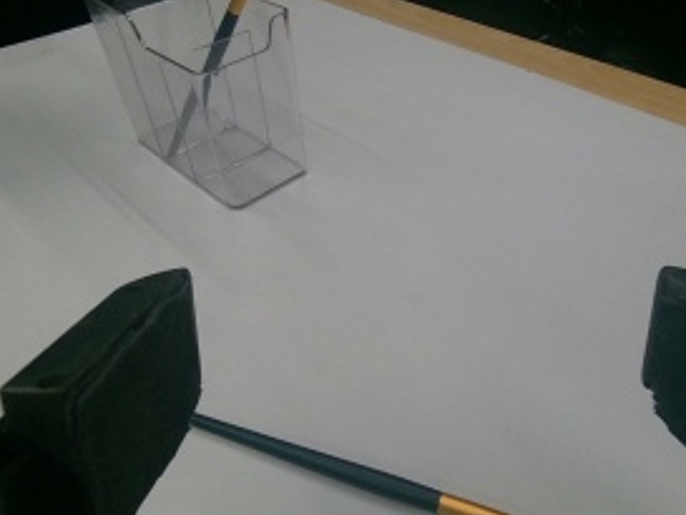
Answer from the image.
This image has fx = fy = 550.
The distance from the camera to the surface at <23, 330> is 27.3 cm.
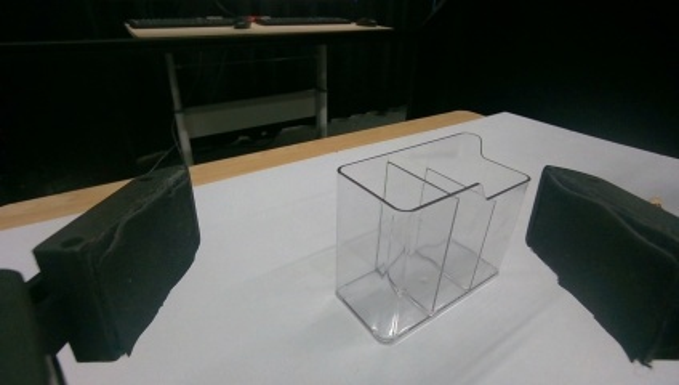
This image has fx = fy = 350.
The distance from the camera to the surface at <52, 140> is 142.6 cm.
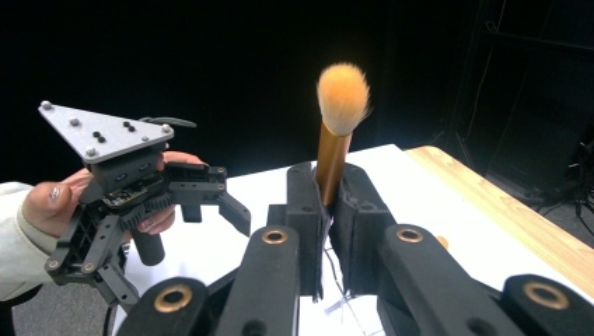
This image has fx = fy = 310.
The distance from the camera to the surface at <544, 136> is 134.9 cm.
